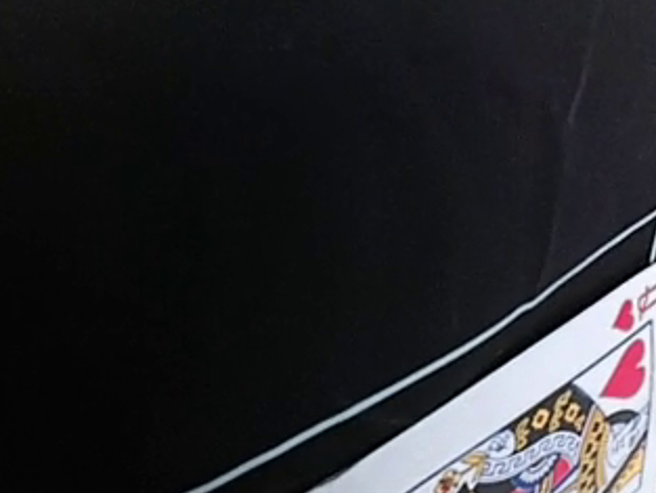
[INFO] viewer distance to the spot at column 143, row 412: 70 mm
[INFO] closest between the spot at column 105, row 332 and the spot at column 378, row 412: the spot at column 105, row 332
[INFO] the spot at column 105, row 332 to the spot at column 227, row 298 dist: 13 mm
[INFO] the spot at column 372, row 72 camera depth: 76 mm
